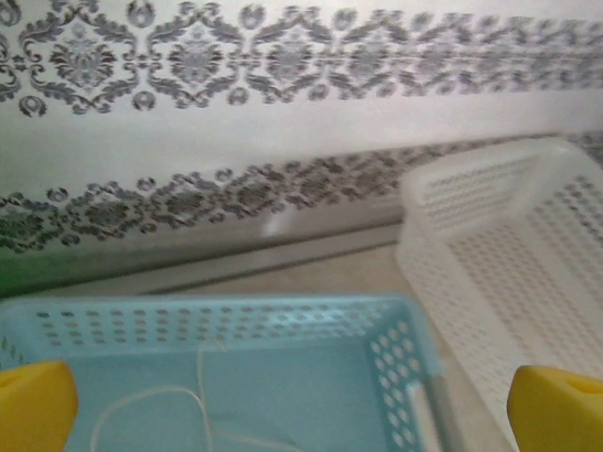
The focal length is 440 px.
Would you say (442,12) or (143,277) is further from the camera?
(143,277)

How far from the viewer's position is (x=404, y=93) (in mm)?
342

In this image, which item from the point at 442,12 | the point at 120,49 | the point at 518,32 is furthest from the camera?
the point at 518,32

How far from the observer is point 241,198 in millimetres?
378

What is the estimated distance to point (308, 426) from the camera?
342 mm

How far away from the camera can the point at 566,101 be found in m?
0.444

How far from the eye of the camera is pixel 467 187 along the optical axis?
45.1 cm

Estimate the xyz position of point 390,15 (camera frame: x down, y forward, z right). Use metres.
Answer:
(-0.133, 0.275, 0.056)

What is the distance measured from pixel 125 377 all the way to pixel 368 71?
0.951 ft

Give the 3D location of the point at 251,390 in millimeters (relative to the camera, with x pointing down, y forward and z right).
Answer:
(132, 345, -40)

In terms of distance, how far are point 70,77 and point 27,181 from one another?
8.7 centimetres

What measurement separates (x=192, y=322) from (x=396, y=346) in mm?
160

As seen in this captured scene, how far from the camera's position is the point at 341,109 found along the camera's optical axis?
330mm

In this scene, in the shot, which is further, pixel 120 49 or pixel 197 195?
pixel 197 195

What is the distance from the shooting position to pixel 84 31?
8.29 inches

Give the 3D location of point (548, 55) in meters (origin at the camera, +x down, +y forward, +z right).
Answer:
(-0.144, 0.369, 0.208)

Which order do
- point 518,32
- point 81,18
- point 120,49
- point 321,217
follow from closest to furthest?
point 81,18 < point 120,49 < point 518,32 < point 321,217

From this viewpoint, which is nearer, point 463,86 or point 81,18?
point 81,18

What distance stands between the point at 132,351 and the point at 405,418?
0.709ft

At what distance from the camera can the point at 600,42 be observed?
14.92 inches

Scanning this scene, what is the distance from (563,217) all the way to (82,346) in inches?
19.98

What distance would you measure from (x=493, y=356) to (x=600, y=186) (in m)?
0.253

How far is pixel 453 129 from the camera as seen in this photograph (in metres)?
0.411
